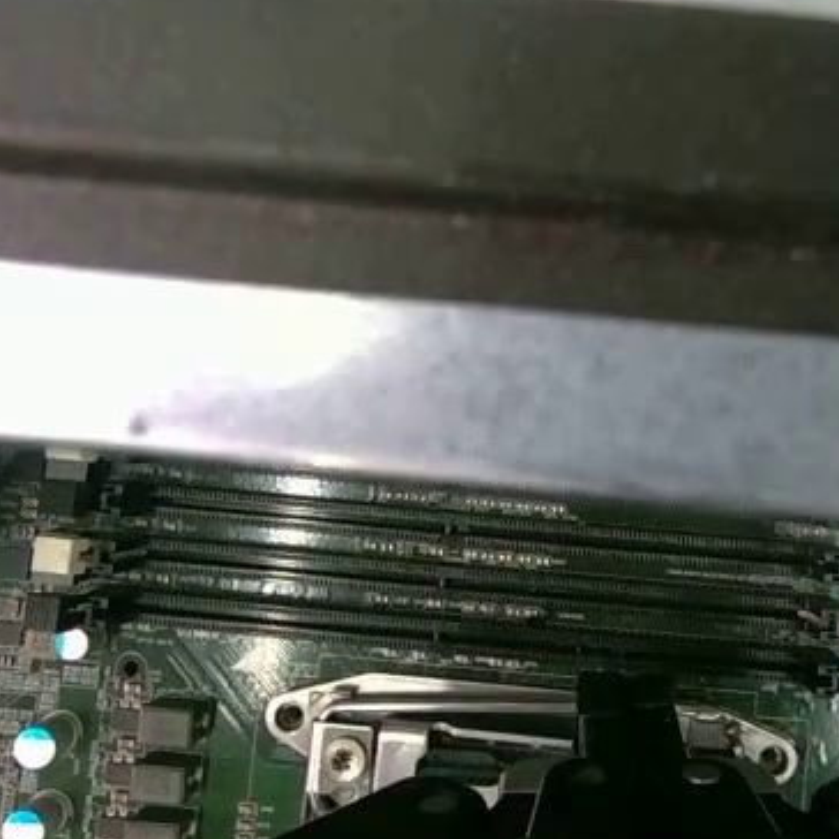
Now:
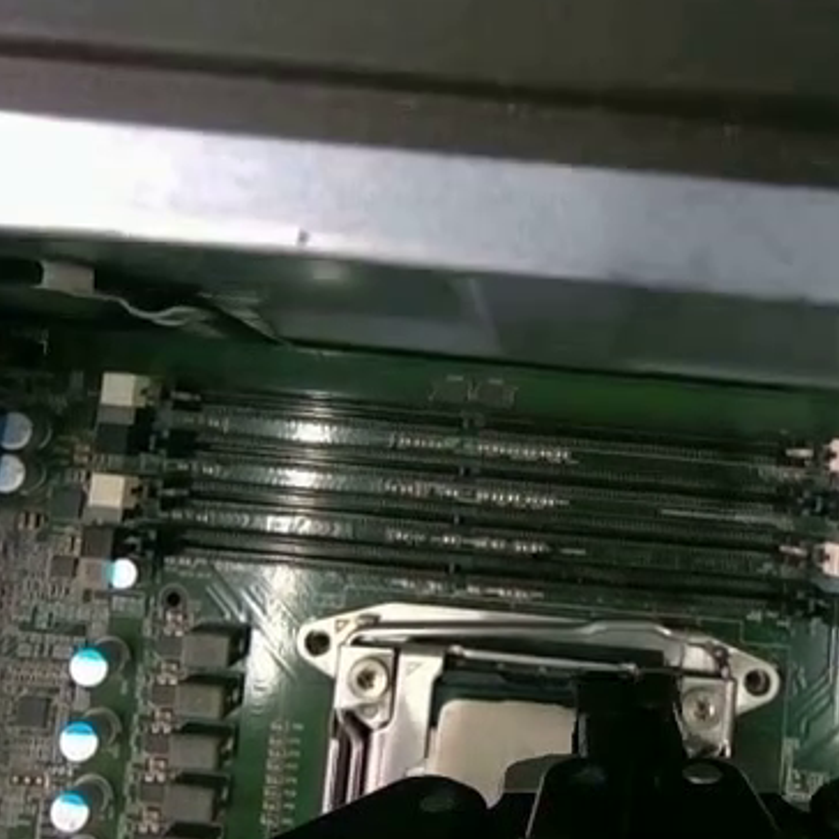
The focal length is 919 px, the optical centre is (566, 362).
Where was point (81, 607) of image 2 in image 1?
[30, 677]
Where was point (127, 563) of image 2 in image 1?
[77, 633]
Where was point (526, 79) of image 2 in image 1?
[486, 178]
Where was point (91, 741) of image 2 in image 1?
[37, 830]
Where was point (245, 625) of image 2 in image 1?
[209, 698]
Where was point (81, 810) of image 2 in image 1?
out of view
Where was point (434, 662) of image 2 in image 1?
[417, 741]
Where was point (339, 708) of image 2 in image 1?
[313, 792]
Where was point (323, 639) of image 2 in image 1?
[295, 713]
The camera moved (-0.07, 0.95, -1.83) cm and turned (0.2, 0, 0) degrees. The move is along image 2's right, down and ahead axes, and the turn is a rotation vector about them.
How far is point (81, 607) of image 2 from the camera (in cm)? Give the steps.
Same point in image 1: (30, 677)
Lens distortion: small
Without the rotation = (30, 677) rotated by (-0.2, 0, 0) degrees = (29, 681)
Disparity in y = 681 - 607 = 74 px
Pixels from centre = 681 - 362 = 319 px
Depth = (focal length * move down - pixels from centre * move ahead) / disparity = (919 * 0.95 - 319 * (-1.83)) / 74 = (873.05 - (-583.77)) / 74 = 1456.82 / 74 = 19.7 cm
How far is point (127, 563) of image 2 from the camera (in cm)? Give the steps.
Same point in image 1: (77, 633)
Lens distortion: small
Without the rotation = (77, 633) rotated by (-0.2, 0, 0) degrees = (76, 636)
Disparity in y = 636 - 563 = 73 px
Pixels from centre = 636 - 362 = 274 px
Depth = (focal length * move down - pixels from centre * move ahead) / disparity = (919 * 0.95 - 274 * (-1.83)) / 73 = (873.05 - (-501.42)) / 73 = 1374.47 / 73 = 18.8 cm
